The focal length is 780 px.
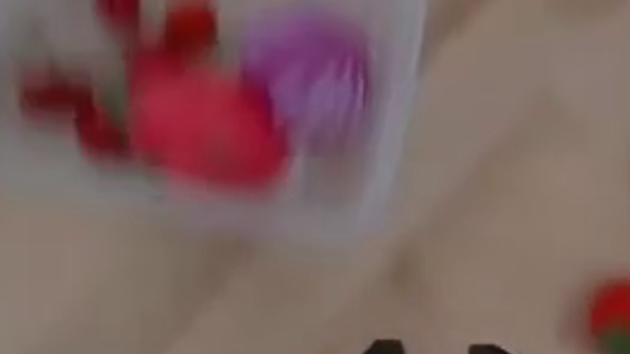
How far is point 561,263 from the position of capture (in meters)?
0.356

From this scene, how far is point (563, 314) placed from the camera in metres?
0.353

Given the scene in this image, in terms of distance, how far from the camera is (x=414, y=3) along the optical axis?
0.365 meters

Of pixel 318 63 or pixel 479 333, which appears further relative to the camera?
pixel 479 333

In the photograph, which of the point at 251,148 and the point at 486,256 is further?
the point at 486,256

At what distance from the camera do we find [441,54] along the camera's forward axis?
0.363m

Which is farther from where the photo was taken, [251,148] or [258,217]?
[258,217]

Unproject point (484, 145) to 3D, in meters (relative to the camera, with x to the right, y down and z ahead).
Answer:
(0.079, -0.014, 0.360)

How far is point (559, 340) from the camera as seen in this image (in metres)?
0.352

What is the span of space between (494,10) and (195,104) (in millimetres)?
153

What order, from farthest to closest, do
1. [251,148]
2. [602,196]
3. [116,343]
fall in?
[602,196]
[116,343]
[251,148]

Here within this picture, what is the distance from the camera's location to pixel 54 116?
1.127ft

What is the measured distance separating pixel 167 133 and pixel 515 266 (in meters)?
0.168

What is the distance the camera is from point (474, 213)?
0.355 m

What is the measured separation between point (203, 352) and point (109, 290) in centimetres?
4.8

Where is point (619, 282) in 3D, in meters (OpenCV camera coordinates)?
(0.143, 0.050, 0.354)

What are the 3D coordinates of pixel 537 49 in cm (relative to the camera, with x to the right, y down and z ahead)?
(10.5, -6.0, 36.7)

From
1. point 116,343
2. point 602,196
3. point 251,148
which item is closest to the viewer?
point 251,148

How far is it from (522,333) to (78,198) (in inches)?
8.16

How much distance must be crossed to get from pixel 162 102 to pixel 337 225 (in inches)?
3.78

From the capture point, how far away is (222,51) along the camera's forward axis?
1.159 feet

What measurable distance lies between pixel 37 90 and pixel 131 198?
0.198 feet

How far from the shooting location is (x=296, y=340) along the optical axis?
341mm
